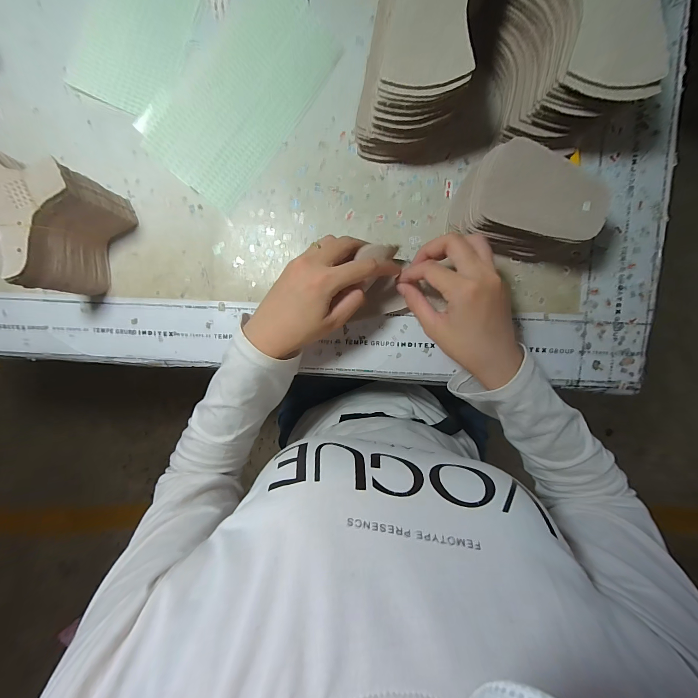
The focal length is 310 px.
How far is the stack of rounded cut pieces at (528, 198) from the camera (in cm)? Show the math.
Edges: (467, 171), (597, 236)
Real size ≈ 13.0 cm
Size in pixels = √((597 − 467)² + (236 − 171)²) = 145 px
Distance = focal length × real size ÷ size in pixels = 310 × 13.0 ÷ 145 = 27.8 cm
